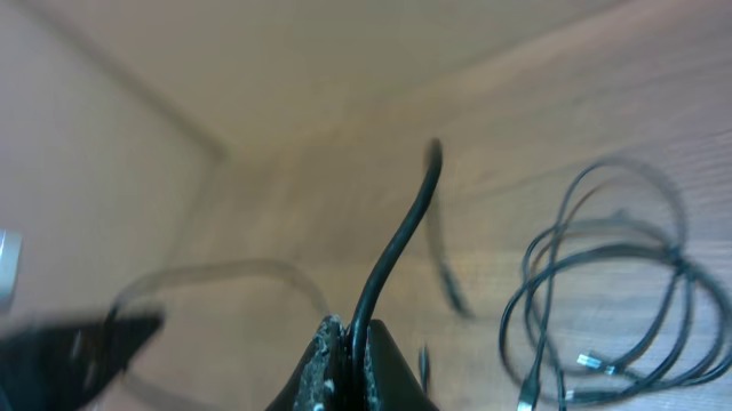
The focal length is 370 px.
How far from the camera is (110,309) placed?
0.882m

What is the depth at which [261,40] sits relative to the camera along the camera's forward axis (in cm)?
72.0

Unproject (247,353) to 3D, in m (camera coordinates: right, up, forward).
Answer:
(-0.190, -0.248, 0.611)

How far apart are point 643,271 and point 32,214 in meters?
1.070

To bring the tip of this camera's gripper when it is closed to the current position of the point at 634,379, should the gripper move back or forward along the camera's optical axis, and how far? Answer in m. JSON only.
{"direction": "forward", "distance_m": 0.212}

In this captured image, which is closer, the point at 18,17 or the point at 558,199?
the point at 558,199

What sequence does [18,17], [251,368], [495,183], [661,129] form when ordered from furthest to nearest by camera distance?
1. [18,17]
2. [251,368]
3. [495,183]
4. [661,129]

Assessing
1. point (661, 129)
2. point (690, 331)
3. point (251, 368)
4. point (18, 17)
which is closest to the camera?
point (690, 331)

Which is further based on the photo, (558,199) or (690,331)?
(558,199)

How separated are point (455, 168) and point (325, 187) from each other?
27.4 cm

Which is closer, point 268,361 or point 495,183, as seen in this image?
point 495,183

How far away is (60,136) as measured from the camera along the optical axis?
840 millimetres

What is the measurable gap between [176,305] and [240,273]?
0.214 m

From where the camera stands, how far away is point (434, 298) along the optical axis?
457 millimetres

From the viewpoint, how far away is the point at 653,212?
36.0 centimetres

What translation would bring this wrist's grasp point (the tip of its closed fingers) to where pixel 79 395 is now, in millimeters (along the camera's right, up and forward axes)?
(-181, -88, 140)

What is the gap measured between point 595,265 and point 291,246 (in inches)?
19.11

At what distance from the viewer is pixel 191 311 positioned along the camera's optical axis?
78.4cm

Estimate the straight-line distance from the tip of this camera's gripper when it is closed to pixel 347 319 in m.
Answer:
0.446

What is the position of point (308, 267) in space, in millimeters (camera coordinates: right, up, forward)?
(-92, -109, 627)

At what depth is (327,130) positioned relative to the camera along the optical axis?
0.829 meters

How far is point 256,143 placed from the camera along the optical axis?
101.0 cm

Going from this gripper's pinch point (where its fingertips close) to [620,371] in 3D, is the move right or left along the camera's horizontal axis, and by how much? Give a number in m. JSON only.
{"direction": "right", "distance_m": 0.221}

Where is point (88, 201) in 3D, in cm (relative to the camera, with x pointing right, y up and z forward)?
(-65.1, 0.5, 87.3)

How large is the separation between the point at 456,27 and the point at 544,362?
51.0cm

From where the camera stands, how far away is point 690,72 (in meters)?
0.410

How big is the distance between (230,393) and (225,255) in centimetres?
31.2
